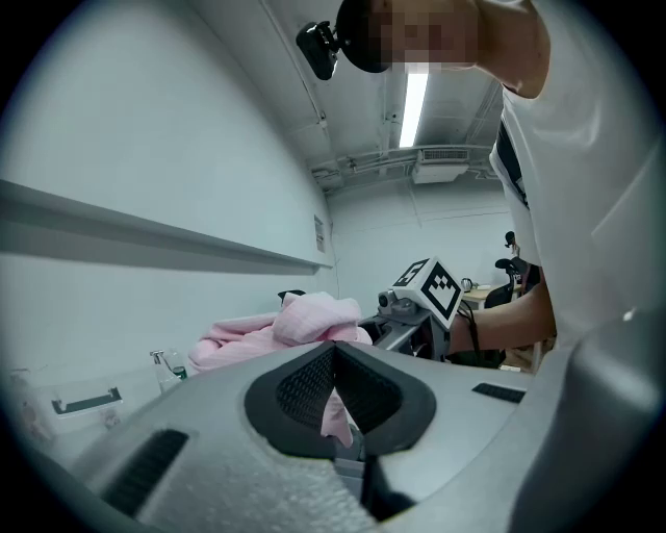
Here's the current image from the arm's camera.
[INFO] closest to lens, the point at (401, 321) or the point at (386, 143): the point at (401, 321)
[INFO] camera depth of the point at (372, 310): 2.50m
[INFO] the point at (399, 200) distance from the point at (358, 167): 0.89m
[INFO] the point at (292, 150) vs the point at (197, 180) depth delta: 1.03m
[INFO] sensor-to-point at (399, 200) distance: 2.44m
[INFO] range to the point at (358, 167): 2.14m
